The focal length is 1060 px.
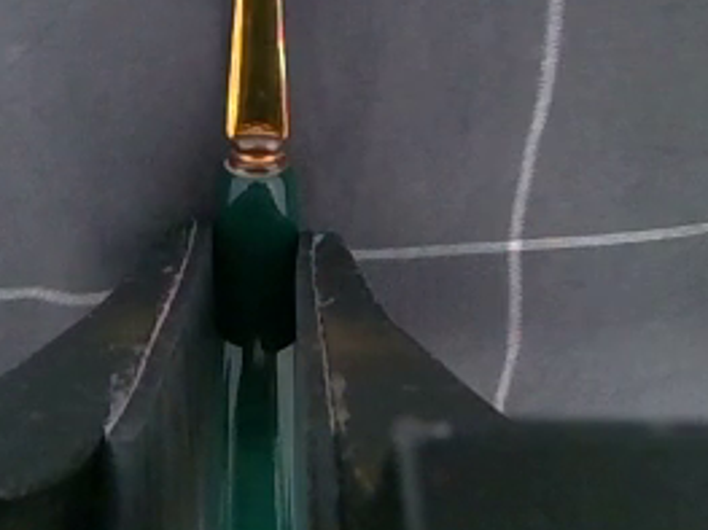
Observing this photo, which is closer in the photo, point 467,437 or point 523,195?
point 467,437

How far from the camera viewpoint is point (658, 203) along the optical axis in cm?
15.8

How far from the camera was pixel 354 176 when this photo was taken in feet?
0.47

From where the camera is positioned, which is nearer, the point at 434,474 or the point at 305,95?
the point at 434,474

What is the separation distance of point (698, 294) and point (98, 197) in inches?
3.69

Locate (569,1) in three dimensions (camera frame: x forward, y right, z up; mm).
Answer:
(138, 28, 35)

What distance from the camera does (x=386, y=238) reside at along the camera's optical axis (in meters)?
0.15

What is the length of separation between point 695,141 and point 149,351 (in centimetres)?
9.2

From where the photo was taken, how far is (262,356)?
14.4cm

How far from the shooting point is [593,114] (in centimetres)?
14.7

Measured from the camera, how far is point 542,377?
0.17 meters

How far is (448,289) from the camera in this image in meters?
0.15

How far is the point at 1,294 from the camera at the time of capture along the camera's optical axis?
13.7 centimetres

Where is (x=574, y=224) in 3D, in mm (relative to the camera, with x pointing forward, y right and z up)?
(155, 32, 6)

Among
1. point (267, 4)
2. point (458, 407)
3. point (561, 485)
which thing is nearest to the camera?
point (561, 485)

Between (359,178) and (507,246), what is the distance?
2.6cm

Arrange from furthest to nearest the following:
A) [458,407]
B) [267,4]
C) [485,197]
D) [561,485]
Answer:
[485,197], [267,4], [458,407], [561,485]

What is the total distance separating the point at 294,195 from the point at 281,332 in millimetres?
19

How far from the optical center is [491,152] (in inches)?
5.72

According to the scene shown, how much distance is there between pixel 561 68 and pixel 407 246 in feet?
0.11

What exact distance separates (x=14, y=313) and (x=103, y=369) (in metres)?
0.05

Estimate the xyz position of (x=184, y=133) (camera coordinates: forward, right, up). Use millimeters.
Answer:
(132, -22, 17)

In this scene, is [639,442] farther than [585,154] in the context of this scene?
No
